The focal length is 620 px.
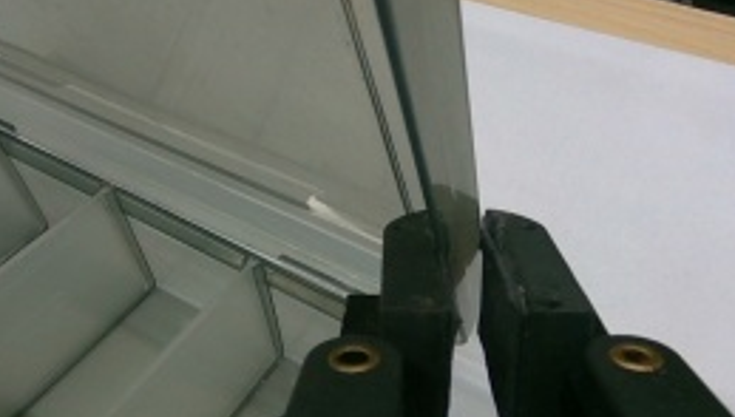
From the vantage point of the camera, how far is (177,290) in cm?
18.6

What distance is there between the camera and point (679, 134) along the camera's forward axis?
0.759ft

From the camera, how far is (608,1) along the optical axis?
13.76 inches

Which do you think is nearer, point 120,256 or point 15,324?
point 15,324

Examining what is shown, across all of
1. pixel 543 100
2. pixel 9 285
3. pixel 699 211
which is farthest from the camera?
pixel 543 100

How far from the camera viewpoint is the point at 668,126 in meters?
0.235

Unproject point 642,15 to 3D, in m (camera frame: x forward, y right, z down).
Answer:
(0.337, 0.154, -0.108)

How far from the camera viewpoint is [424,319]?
73 millimetres

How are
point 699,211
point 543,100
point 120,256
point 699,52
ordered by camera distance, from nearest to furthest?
1. point 120,256
2. point 699,211
3. point 543,100
4. point 699,52

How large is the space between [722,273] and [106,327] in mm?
185

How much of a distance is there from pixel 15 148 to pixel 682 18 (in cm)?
32.7

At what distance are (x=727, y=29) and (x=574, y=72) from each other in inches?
5.05

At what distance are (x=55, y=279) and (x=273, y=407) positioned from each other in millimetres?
63

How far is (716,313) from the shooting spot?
174 millimetres

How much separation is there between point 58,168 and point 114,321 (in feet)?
0.150

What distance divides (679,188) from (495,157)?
6.6 cm

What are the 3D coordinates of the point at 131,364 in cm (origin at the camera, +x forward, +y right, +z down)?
(17.3, -6.4, 4.3)

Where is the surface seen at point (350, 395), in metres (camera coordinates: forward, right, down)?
(0.062, -0.002, 0.019)

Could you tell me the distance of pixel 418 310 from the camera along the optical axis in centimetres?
7.4

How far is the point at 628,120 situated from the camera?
23.8 centimetres

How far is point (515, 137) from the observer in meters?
0.235

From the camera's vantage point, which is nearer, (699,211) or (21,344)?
(21,344)
